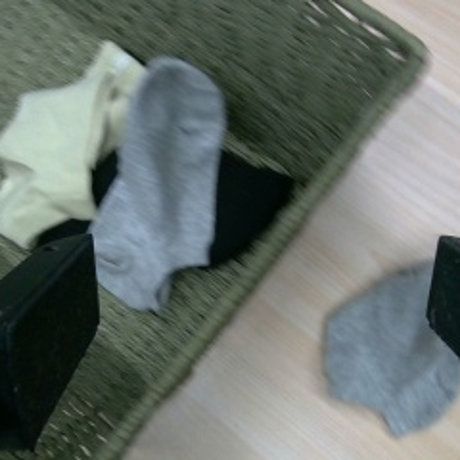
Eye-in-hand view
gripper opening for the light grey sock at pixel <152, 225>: 0.058m
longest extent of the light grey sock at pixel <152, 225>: 0.149m
